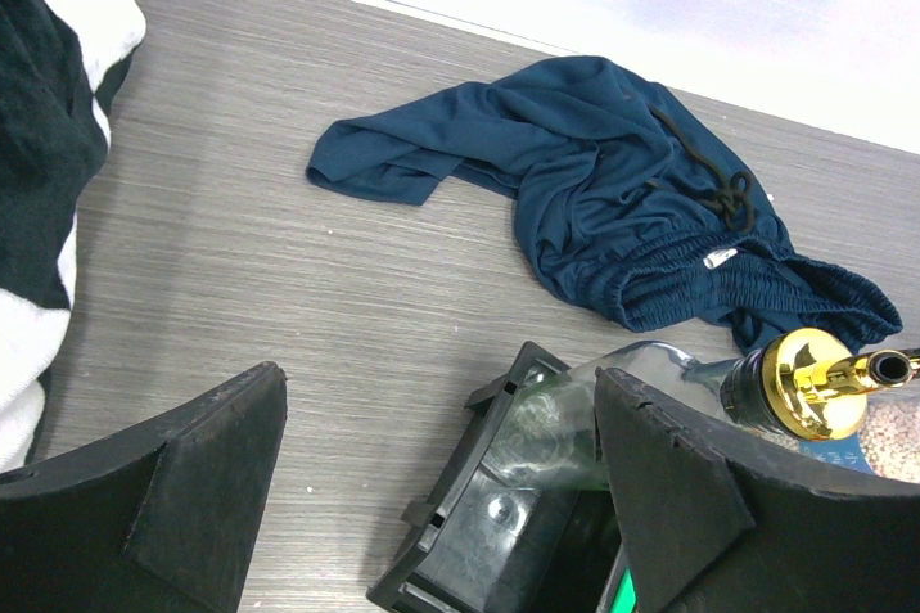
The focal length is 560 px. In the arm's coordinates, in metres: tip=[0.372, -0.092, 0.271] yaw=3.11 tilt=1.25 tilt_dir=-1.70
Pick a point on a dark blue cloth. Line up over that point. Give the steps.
Dark blue cloth: at (551, 135)
Where the gripper would land: (341, 466)
Error right in the image: about 0.149 m
Error up in the image: about 0.265 m
Image right, in the arm's axes = (cos(yaw), sin(yaw)) = (cos(3.11), sin(3.11)) = (-1.000, 0.032)
Image up, in the arm's axes = (-sin(yaw), cos(yaw)) = (-0.032, -1.000)
Move = error right * image right + error up * image up = 0.149 * (-1.000, 0.032) + 0.265 * (-0.032, -1.000) = (-0.157, -0.260) m
New position = tip + move = (0.372, -0.092) + (-0.157, -0.260) = (0.215, -0.352) m
Distance to move = sqrt((-0.157)^2 + (-0.260)^2) = 0.304 m
Lined up to begin with (within 0.02 m)? 0.304 >= 0.02, so no
